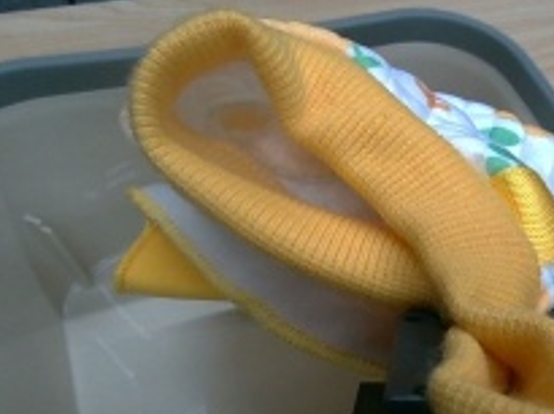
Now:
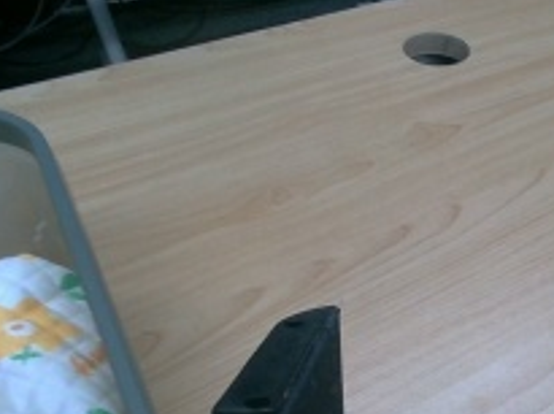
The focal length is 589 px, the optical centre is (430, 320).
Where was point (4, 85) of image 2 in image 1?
out of view
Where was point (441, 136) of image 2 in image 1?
out of view
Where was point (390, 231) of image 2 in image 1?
out of view
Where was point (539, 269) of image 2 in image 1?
out of view
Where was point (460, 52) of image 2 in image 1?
out of view
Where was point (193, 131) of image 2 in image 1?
hidden
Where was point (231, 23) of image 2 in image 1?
out of view
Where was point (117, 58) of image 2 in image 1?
out of view
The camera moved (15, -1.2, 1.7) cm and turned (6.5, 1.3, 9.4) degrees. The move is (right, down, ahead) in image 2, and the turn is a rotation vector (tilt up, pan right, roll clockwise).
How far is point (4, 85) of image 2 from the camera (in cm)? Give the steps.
Same point in image 1: out of view, so can't triangulate
Estimated depth ≈ 150.7 cm
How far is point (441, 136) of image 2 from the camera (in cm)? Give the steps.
Same point in image 1: out of view, so can't triangulate
Estimated depth ≈ 36.7 cm
